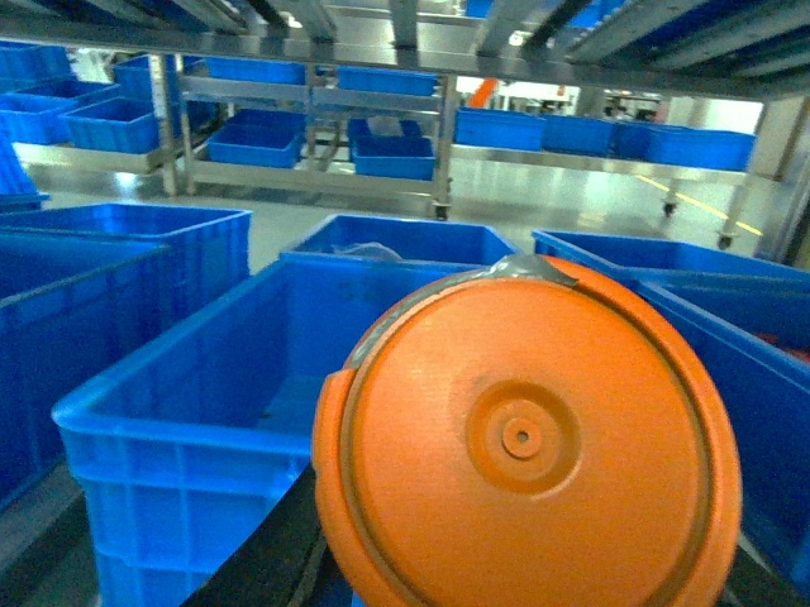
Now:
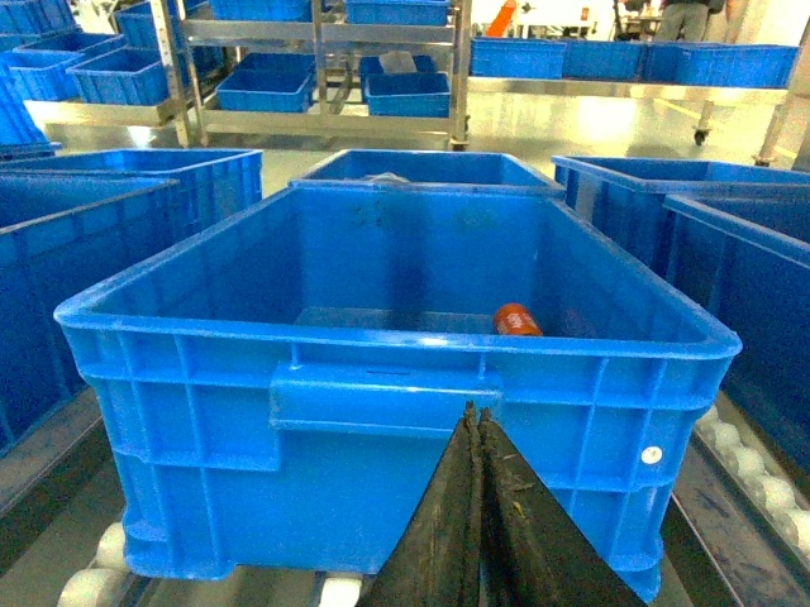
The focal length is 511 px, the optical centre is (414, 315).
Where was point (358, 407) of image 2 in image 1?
hidden
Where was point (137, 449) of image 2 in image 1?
[121, 551]
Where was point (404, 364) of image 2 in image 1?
hidden
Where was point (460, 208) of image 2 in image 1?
hidden
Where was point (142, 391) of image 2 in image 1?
[135, 494]
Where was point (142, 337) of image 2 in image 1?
[141, 442]
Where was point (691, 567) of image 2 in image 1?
out of view
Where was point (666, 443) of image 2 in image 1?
hidden
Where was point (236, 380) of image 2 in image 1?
[231, 487]
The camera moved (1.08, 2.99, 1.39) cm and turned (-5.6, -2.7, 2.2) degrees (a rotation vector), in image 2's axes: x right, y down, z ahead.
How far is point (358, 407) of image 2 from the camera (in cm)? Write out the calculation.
Match in image 1: hidden, so can't triangulate
Estimated depth ≈ 22.8 cm
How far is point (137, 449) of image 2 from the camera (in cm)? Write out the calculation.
Match in image 1: (121, 551)
Lens distortion: small
With the camera's turn undone = (121, 551) rotated by (5.6, 2.7, -2.2) degrees = (170, 498)
Disparity in y = 498 - 449 = 49 px
Pixels from centre = 498 - 315 = 183 px
Depth = (focal length · move down - pixels from centre · move ahead) / disparity = (511 · 2.99 - 183 · 1.39) / 49 = (1527.89 - 254.37) / 49 = 1273.52 / 49 = 26.0 cm
